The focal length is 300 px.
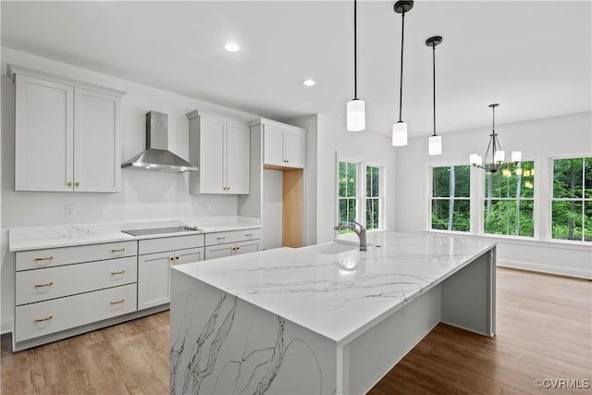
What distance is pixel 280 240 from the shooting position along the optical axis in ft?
16.6

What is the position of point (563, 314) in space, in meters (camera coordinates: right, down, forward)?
(2.90, 1.26, 3.26)

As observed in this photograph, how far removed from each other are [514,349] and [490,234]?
12.3 feet

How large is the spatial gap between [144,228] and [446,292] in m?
3.38

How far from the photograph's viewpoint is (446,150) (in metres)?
6.16

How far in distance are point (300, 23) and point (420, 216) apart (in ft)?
17.3

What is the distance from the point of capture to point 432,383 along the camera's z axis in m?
2.08

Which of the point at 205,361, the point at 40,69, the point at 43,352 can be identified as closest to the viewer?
the point at 205,361

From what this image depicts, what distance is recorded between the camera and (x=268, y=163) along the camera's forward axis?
4320 mm

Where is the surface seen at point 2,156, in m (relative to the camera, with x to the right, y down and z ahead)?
(-2.63, -0.37, 2.70)

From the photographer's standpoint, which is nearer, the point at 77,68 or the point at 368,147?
the point at 77,68

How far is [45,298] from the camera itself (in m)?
2.51

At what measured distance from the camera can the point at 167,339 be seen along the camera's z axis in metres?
2.65

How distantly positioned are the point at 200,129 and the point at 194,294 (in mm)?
2715

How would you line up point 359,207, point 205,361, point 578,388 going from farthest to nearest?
point 359,207 → point 578,388 → point 205,361

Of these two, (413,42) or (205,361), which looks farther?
(413,42)

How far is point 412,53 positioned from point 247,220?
2.93m

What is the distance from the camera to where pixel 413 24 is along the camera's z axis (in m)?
2.33

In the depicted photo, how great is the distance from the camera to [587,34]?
2455 mm

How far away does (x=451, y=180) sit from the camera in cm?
620

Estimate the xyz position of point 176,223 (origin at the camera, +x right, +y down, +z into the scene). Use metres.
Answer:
(-1.52, 0.33, 3.83)

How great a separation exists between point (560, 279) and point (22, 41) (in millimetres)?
7207

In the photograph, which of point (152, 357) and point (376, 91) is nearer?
point (152, 357)
